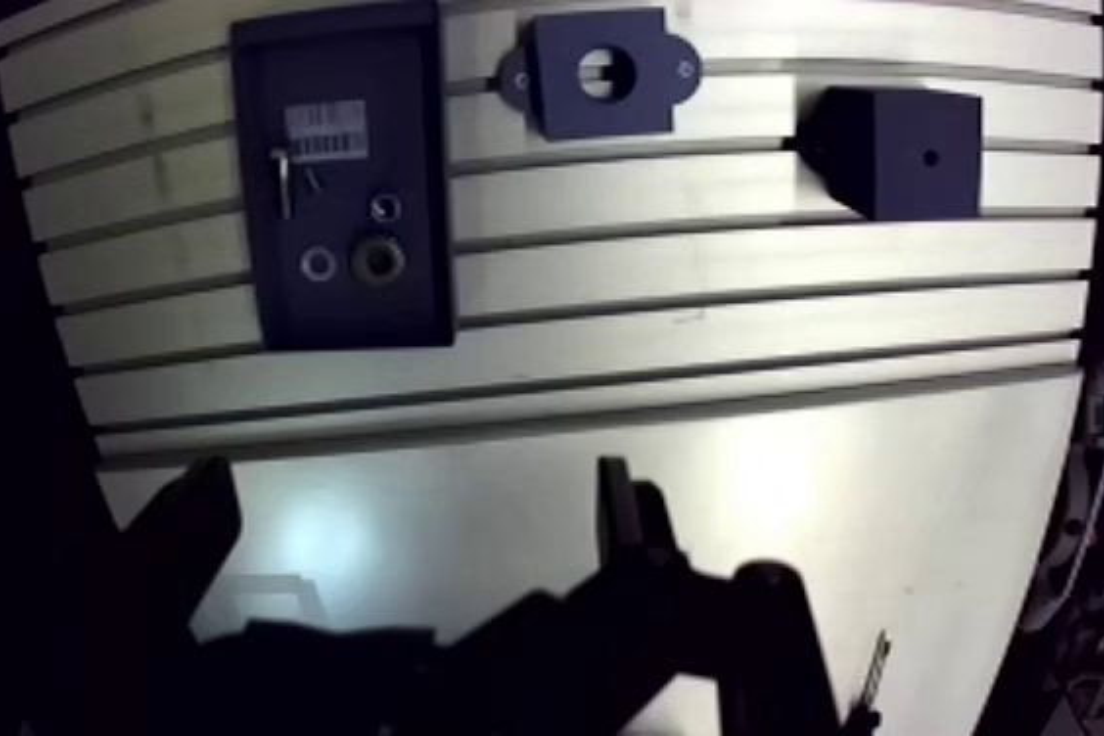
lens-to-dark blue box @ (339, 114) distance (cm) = 42
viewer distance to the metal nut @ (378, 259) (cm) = 46
